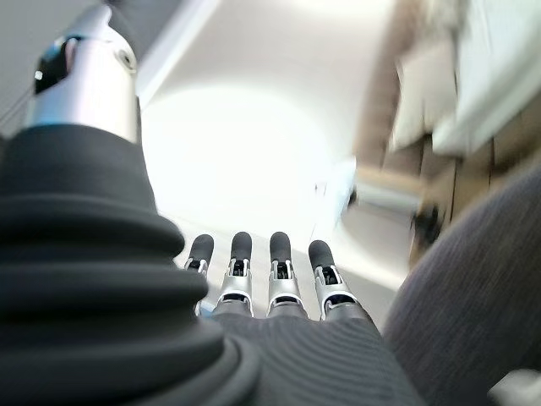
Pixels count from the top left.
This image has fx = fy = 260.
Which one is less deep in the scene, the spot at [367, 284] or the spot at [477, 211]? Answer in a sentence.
The spot at [477, 211] is nearer the lens.
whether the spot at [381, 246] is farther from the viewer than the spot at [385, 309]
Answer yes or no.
Yes.
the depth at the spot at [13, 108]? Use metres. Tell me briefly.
2.14 meters, roughly.
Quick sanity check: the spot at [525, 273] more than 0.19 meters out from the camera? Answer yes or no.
Yes.
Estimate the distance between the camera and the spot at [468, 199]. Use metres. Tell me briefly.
1.30 meters, roughly.
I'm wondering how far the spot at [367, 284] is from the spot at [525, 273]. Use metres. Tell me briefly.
Roughly 1.11 meters in a straight line.
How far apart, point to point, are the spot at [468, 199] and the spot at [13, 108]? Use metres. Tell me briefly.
Around 3.14 meters.
